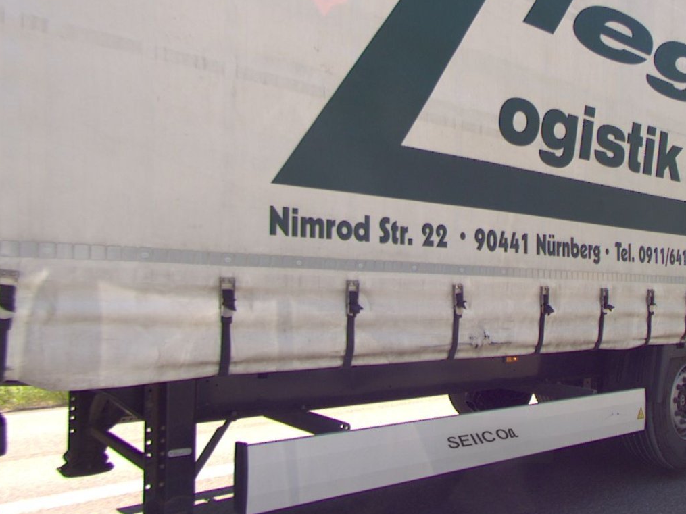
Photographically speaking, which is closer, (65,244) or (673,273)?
(65,244)

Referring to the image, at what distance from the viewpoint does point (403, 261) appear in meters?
3.12

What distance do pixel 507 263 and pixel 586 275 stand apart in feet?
2.48

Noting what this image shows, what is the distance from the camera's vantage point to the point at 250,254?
9.95 ft

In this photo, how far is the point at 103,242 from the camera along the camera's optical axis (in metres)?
2.46

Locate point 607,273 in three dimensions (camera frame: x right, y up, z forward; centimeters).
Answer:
(170, -10, 414)

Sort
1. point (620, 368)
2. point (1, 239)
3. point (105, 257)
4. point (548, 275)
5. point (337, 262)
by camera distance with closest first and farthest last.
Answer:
point (1, 239) < point (105, 257) < point (337, 262) < point (548, 275) < point (620, 368)

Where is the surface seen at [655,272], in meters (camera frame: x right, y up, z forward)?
(2.20, -0.10, 4.48)

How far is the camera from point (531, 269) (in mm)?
3713

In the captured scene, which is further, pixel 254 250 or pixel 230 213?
pixel 230 213

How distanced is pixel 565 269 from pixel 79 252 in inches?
106

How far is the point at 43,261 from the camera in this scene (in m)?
2.57

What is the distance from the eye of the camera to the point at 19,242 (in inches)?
90.4

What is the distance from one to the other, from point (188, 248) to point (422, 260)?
3.63 ft

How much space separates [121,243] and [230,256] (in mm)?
402

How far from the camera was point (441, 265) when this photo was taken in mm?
3244

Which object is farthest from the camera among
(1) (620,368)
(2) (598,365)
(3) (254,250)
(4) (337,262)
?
(1) (620,368)

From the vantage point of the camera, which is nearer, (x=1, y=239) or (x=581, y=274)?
(x=1, y=239)

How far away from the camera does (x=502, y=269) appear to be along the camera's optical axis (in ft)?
11.5

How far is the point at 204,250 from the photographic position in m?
2.65

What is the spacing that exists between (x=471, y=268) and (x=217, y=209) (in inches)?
50.0

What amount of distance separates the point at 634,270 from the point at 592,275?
0.50 m

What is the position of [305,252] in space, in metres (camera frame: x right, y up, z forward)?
(-0.15, 0.01, 2.89)
